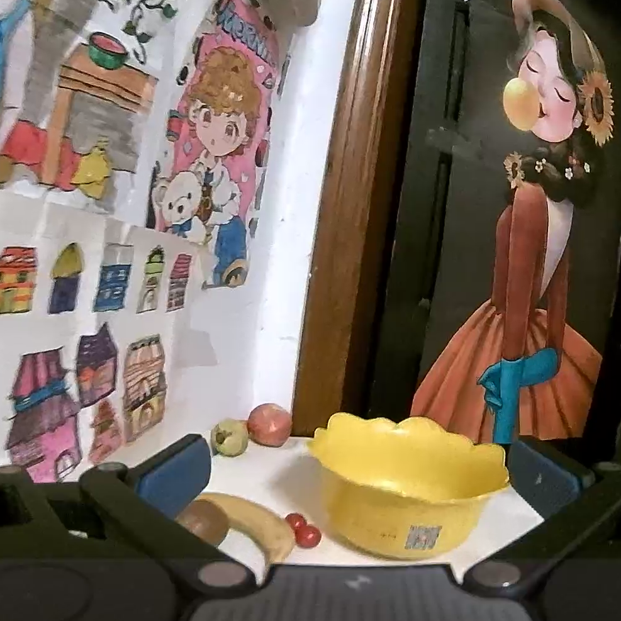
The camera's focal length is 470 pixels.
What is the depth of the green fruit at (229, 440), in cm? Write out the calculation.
Physical size ≈ 5.4 cm
Edges: (229, 418), (229, 457)
Size in pixels = 457 − 418 = 39 px
Depth = focal length × physical size / size in pixels = 470 × 5.4 / 39 = 65.1 cm
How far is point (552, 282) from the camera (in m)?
1.083
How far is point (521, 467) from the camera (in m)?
0.125
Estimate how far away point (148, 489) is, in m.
0.096
